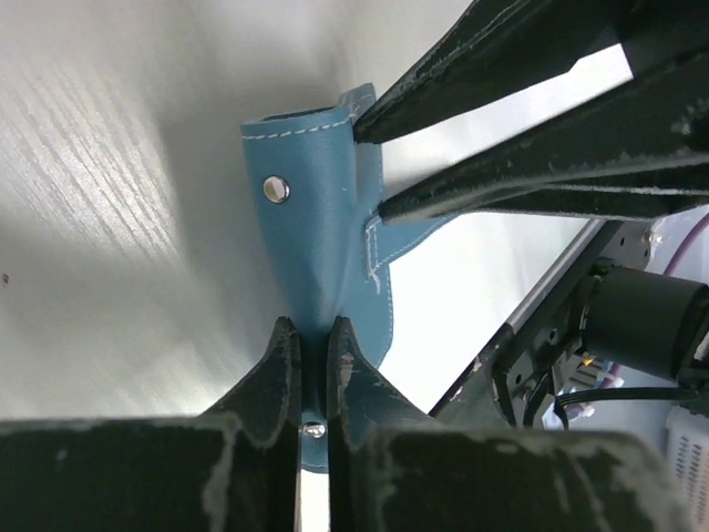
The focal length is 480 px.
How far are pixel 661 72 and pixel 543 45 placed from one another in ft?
0.13

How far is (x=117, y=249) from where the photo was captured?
128 mm

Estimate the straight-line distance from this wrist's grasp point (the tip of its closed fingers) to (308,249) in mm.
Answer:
38

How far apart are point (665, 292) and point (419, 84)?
246 mm

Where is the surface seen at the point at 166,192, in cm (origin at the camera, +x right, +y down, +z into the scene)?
(-5.4, -2.1, 13.3)

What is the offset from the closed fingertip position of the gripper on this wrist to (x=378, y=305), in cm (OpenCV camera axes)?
(1.9, -0.7, 0.5)

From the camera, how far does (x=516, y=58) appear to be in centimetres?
12.0

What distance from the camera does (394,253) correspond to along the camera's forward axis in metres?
0.16

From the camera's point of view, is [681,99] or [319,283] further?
[319,283]

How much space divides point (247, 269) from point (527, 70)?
101mm

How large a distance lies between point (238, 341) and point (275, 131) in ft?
0.26

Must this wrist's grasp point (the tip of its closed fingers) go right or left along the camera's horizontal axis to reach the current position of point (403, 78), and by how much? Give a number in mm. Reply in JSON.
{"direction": "right", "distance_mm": 24}

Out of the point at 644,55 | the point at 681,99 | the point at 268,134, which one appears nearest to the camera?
the point at 681,99

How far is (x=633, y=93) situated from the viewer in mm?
88

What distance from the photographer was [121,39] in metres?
0.12

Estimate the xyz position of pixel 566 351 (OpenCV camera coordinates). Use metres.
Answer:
(0.136, 0.055, 0.317)

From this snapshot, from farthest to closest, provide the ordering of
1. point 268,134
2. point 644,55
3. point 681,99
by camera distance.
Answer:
1. point 644,55
2. point 268,134
3. point 681,99

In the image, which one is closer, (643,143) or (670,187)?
(643,143)

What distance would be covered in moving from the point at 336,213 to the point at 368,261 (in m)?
0.03

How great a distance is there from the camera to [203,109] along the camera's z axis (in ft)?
0.44

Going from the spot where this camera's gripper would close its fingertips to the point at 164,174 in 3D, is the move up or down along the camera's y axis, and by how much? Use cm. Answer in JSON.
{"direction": "up", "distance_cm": 4.5}

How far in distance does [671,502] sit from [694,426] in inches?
26.21

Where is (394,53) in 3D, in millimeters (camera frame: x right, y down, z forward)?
(15, -79, 180)

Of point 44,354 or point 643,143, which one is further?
point 44,354

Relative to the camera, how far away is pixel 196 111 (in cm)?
13.4

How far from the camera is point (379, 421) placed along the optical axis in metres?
0.07

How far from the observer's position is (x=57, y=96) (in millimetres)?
110
